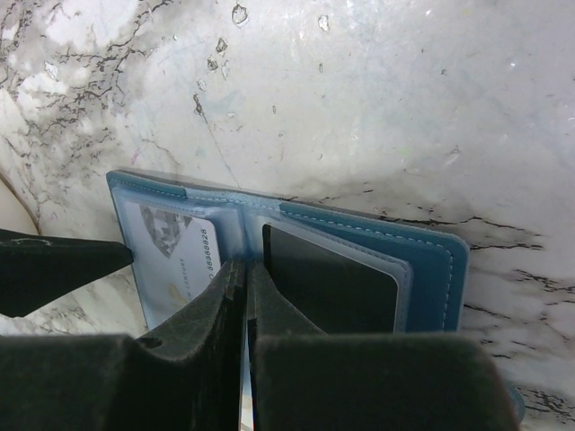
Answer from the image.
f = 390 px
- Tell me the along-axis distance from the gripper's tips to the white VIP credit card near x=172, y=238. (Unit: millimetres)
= 15
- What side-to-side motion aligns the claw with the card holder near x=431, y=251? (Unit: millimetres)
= 51 right
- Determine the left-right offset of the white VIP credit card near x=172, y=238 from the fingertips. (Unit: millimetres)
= 31 left
